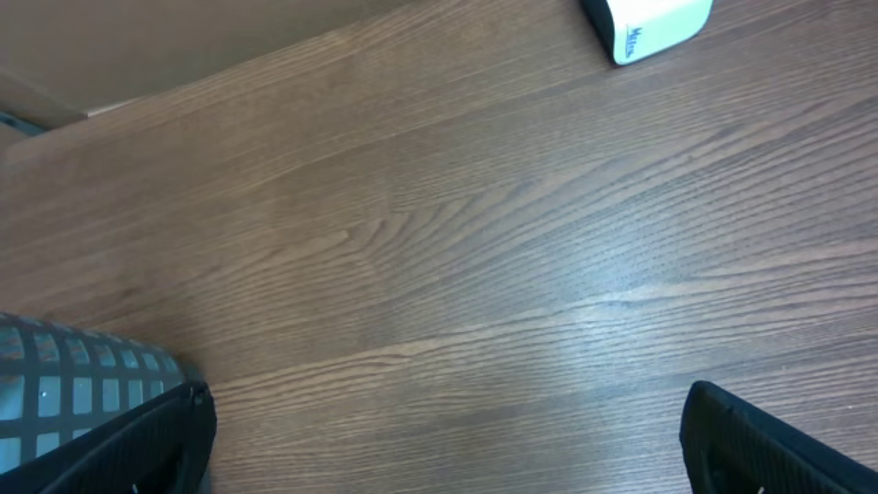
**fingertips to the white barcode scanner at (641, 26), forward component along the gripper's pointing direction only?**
36.6 centimeters

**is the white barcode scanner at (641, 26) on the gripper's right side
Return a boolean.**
True

